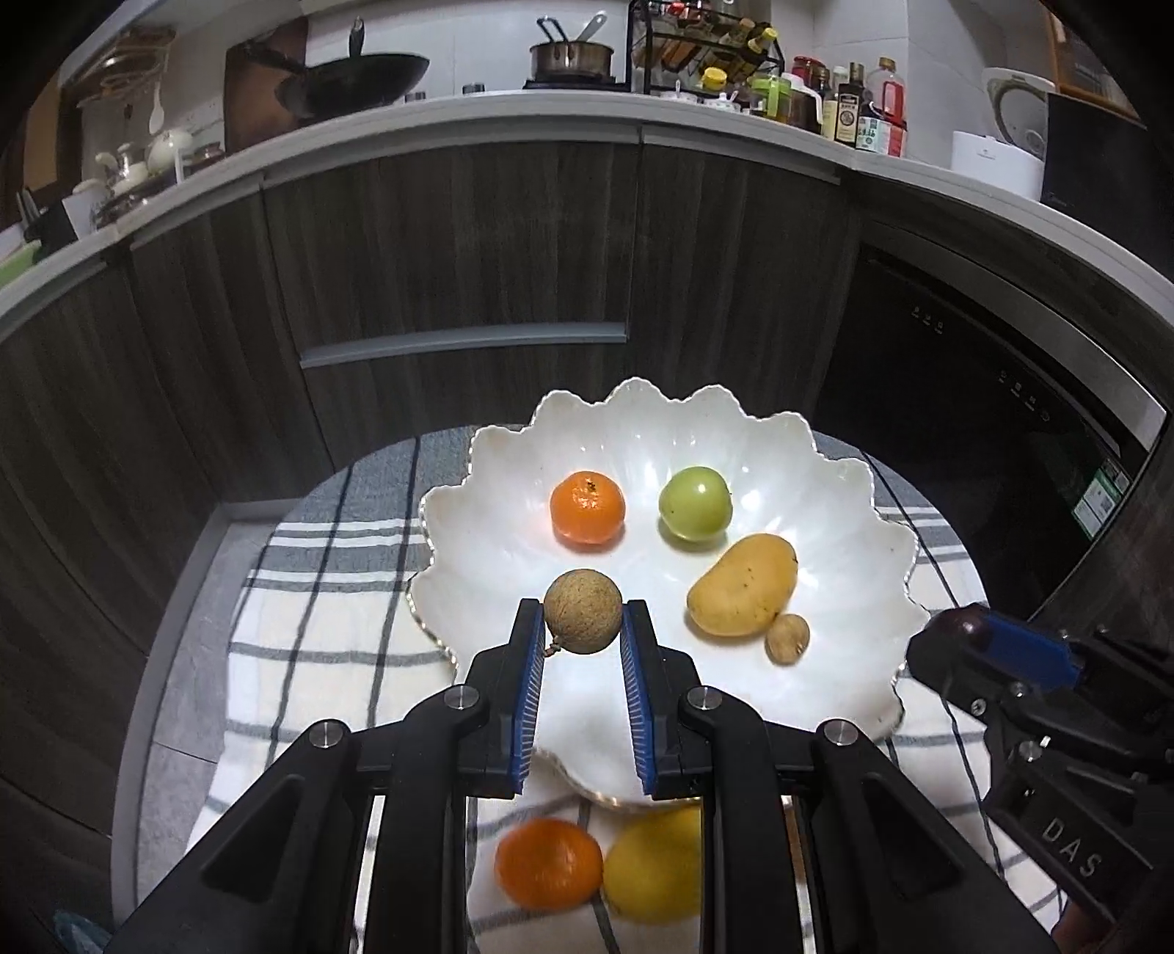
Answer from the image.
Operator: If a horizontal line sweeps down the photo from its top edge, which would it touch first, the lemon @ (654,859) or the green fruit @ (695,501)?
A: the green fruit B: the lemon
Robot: A
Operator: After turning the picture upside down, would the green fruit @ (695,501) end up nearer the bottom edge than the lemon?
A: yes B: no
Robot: A
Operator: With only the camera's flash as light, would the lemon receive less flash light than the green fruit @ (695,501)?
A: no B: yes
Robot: A
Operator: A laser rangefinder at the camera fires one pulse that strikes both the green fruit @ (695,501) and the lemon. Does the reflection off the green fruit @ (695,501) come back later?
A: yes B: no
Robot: A
